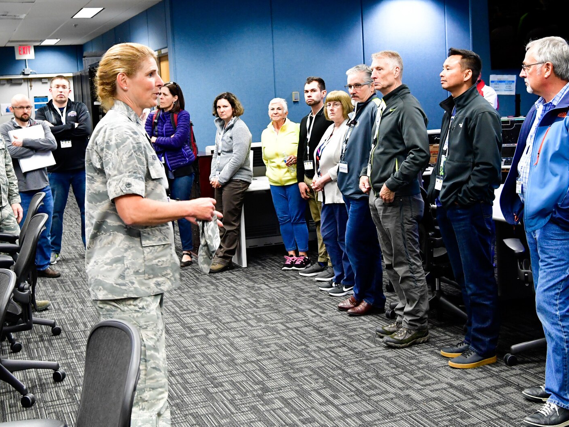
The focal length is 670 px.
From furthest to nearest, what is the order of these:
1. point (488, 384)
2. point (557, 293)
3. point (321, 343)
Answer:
1. point (321, 343)
2. point (488, 384)
3. point (557, 293)

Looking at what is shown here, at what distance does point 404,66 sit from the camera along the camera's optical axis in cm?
834

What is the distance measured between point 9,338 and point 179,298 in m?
1.35

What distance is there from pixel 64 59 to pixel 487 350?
12641mm

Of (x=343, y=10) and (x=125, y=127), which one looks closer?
(x=125, y=127)

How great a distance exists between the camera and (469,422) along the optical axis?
2675 millimetres

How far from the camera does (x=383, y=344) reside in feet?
12.0

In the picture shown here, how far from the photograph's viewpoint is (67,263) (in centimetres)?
610

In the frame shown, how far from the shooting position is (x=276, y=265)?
5765 millimetres

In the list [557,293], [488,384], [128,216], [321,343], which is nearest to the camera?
[128,216]

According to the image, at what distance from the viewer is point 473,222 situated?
123 inches

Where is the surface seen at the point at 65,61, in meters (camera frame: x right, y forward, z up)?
(-4.59, 13.92, 3.17)

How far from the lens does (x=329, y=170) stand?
4.46 meters

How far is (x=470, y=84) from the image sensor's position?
3.16m

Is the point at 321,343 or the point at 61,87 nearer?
the point at 321,343

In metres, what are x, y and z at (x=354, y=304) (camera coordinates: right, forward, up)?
(0.45, 4.30, -0.59)

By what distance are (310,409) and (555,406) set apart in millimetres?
993

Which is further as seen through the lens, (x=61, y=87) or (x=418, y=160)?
(x=61, y=87)

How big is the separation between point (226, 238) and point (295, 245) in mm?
597

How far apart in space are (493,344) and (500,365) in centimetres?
11

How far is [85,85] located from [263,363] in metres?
8.79

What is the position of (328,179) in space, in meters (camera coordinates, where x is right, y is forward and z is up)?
(0.29, 4.44, 0.22)

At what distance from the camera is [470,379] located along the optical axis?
3.13m
